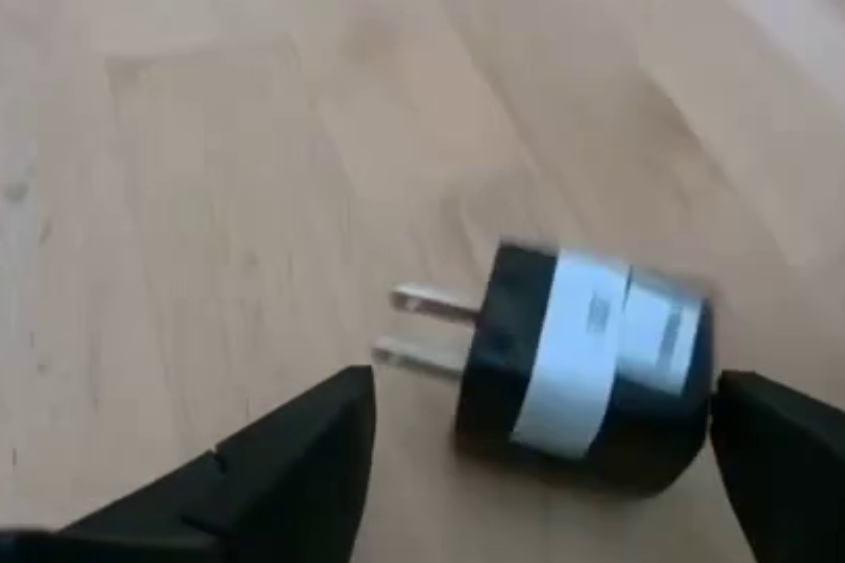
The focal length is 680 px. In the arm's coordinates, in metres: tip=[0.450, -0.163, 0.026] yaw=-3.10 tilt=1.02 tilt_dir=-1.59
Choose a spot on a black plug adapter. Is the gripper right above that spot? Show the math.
Black plug adapter: pixel (585, 376)
Where the gripper would land: (540, 391)
Gap right in the image ≈ 0.005 m
Gap up in the image ≈ -0.002 m
Image right, in the arm's axes = (cos(yaw), sin(yaw)) = (cos(-3.10), sin(-3.10)) = (-0.999, -0.042)
Image up, in the arm's axes = (-sin(yaw), cos(yaw)) = (0.042, -0.999)
Move = gap right · image right + gap up · image up = 0.005 · (-0.999, -0.042) + (-0.002) · (0.042, -0.999) = (-0.005, 0.002) m
Goal = tip + move = (0.450, -0.163) + (-0.005, 0.002) = (0.445, -0.161) m
Length of the move = √((-0.005)² + 0.002²) = 0.005 m
Lined up (within 0.02 m)? 0.005 < 0.02, so yes
